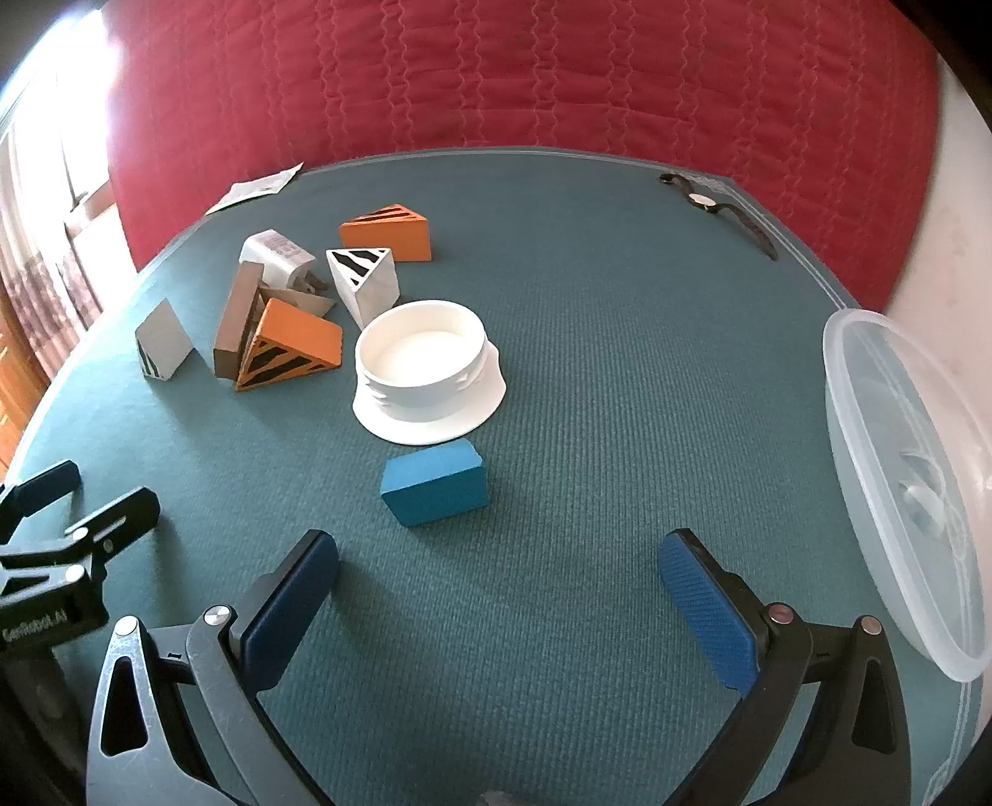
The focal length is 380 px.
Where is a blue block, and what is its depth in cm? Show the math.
Location: (435, 482)
Edge pixels: (382, 498), (484, 469)
Size in pixels = √((484 − 382)² + (498 − 469)²) = 106 px
Actual size ≈ 3.1 cm
Depth = focal length × actual size / size in pixels = 380 × 3.1 / 106 = 11.1 cm
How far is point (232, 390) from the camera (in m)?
0.160
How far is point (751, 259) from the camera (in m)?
0.239
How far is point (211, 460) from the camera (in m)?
0.135
